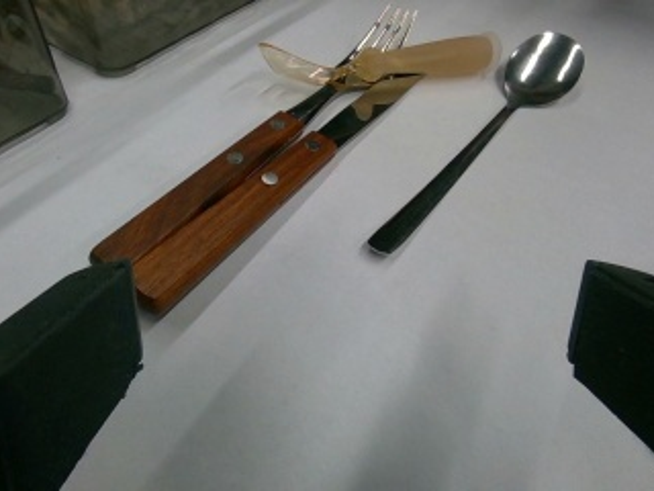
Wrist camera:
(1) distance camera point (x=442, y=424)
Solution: The depth is 4.9in.
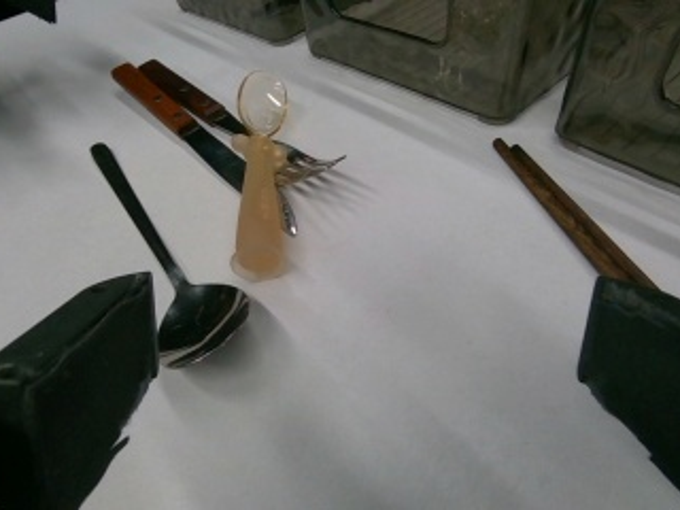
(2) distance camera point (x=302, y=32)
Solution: The depth is 12.8in.
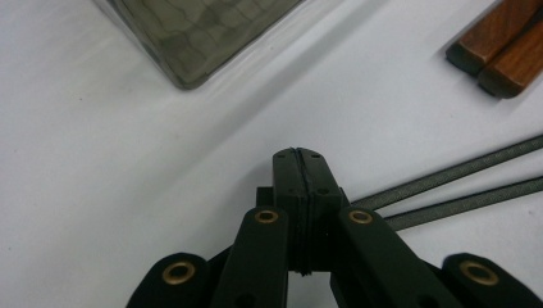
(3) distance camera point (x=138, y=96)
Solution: The depth is 5.4in.
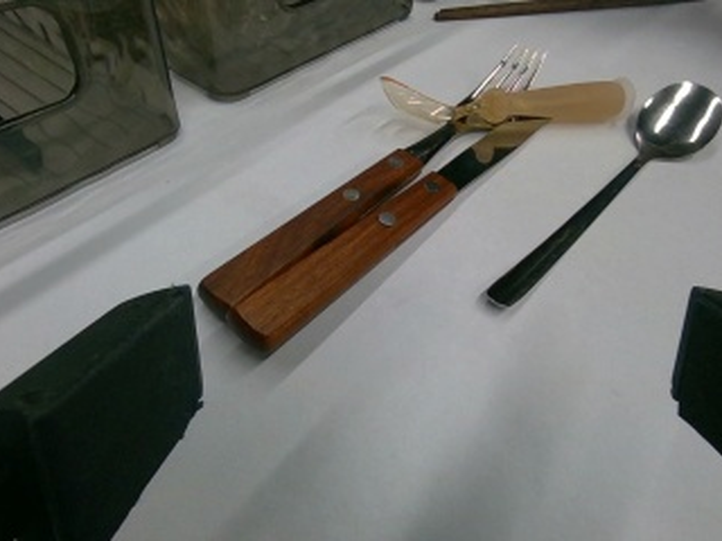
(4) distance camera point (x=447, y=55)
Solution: The depth is 10.8in.
